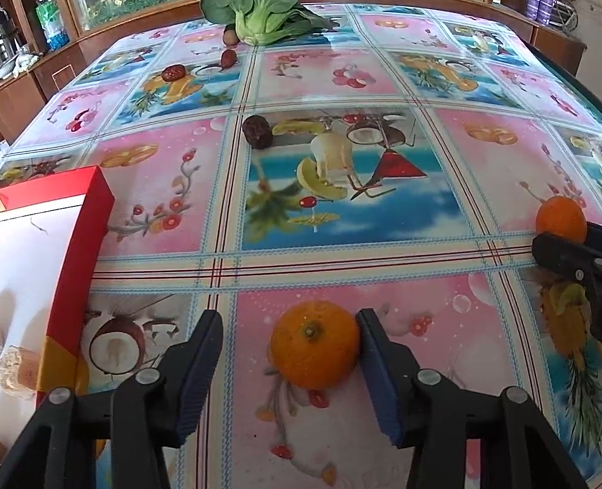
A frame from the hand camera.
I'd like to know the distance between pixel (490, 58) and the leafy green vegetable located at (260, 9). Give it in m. I'd say 0.321 m.
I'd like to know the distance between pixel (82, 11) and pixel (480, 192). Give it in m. I'd say 1.545 m.
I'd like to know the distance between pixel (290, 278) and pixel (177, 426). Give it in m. I'd say 0.088 m.
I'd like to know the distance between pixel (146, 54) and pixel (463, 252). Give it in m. I'd say 0.483 m.
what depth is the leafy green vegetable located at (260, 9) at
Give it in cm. Depth: 29.2 cm.
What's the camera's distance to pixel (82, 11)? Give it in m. Its depth is about 0.794 m.
